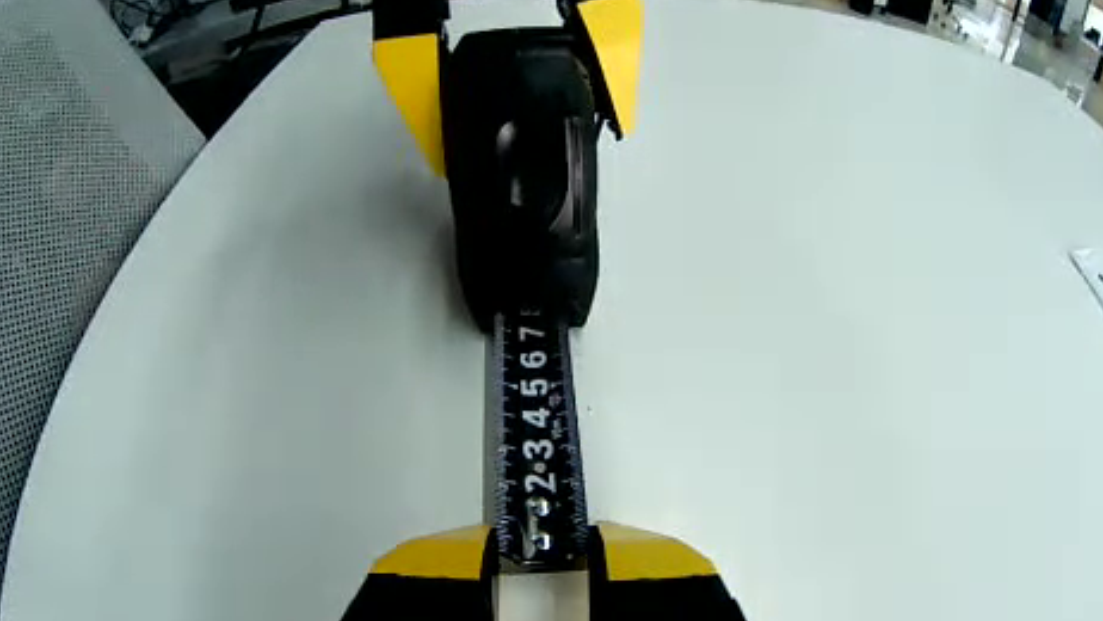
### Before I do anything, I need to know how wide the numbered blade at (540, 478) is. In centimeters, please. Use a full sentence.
To fit around the numbered blade at (540, 478), the fingers should spread 2.2 cm.

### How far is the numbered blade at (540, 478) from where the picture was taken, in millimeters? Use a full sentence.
The distance between the lens and the numbered blade at (540, 478) is 123 mm.

